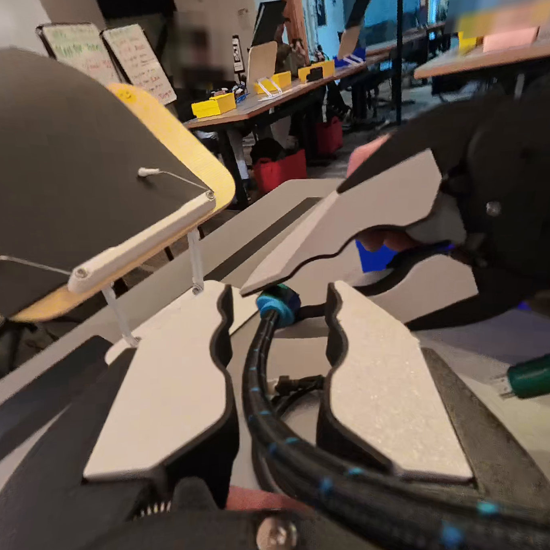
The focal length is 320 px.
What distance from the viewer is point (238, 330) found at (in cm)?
47.7

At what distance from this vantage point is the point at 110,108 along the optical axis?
477 millimetres

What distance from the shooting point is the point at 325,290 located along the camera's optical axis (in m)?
0.508

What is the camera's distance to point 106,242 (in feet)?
1.220

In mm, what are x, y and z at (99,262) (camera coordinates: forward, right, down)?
(343, -182, -9)

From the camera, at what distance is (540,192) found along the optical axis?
0.135m

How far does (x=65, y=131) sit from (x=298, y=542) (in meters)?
0.516

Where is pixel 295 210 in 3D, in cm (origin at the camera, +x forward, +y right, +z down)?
(80.8, 5.0, -14.6)

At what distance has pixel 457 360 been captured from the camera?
342 mm

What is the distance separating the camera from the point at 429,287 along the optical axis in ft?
0.478

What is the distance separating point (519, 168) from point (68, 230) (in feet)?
1.297

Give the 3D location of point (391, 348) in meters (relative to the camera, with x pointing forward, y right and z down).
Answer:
(0.089, 0.033, 0.022)

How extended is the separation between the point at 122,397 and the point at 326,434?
4.8 cm

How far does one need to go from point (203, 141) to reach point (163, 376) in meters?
3.442

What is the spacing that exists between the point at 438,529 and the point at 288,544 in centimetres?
2.3

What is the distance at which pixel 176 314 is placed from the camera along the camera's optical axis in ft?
0.345

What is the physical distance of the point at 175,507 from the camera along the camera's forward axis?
0.051 metres

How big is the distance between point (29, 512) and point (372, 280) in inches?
6.84
